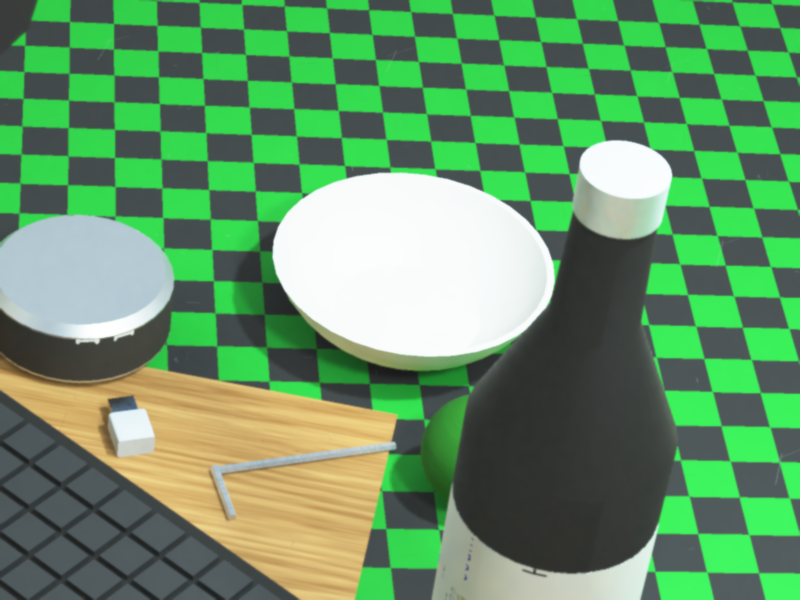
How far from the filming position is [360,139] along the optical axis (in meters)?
1.36

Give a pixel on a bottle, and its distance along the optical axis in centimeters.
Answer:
(571, 416), 90.1 centimeters

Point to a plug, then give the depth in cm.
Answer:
[129, 427], 116.5 cm

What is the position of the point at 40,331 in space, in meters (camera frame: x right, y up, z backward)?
(-0.159, -0.014, -1.175)

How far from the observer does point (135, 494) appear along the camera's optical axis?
3.703 feet

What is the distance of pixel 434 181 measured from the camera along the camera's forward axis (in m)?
1.28

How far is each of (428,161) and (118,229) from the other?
0.19m

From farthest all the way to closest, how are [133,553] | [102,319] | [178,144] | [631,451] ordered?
[178,144]
[102,319]
[133,553]
[631,451]

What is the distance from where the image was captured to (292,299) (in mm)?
1203

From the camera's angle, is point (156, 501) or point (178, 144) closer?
point (156, 501)

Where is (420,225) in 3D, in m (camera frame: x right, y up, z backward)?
(0.010, 0.036, -1.284)

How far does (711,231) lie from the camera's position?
133.4 centimetres

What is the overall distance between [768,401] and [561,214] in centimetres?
15.6

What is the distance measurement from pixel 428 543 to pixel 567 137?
1.017 ft

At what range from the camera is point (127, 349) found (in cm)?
118.9

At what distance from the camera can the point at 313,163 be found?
1.34 meters

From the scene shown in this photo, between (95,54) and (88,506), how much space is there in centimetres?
34.6

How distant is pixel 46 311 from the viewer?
1.18m

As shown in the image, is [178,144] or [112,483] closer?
[112,483]
